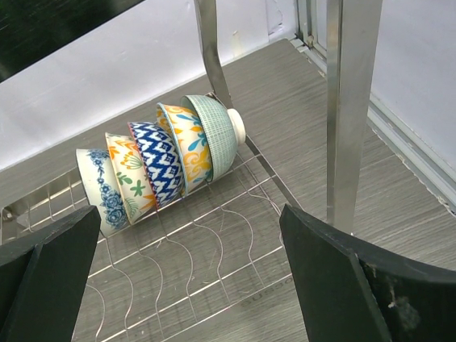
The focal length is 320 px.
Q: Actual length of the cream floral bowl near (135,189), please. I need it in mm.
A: 96
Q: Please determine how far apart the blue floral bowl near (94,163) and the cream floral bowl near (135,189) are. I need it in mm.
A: 58
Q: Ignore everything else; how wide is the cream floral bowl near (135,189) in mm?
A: 32
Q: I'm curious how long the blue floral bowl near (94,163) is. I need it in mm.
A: 104
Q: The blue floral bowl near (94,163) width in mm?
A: 35
